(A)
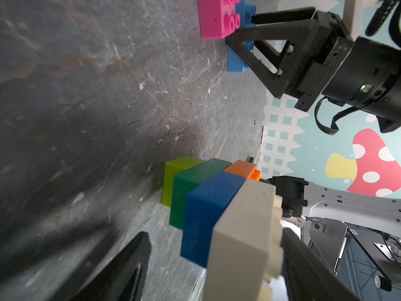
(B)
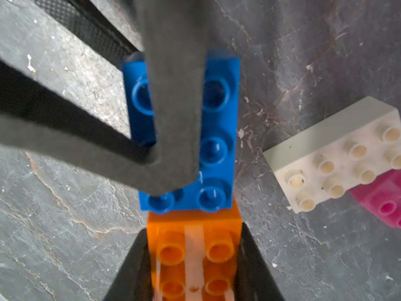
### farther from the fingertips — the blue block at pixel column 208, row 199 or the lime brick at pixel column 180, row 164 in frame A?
lime brick

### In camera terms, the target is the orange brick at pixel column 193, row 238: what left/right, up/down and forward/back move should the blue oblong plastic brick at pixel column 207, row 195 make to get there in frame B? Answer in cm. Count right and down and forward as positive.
-0.4, +1.7, +0.7

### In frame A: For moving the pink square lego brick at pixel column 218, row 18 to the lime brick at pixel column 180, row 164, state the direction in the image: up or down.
down

